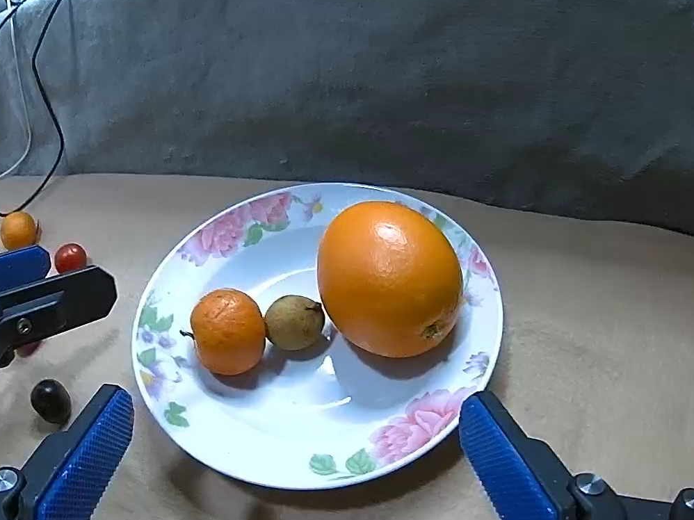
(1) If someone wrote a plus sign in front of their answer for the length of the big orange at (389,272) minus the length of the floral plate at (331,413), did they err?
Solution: Yes.
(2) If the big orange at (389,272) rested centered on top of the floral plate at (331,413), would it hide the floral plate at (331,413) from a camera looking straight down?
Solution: No.
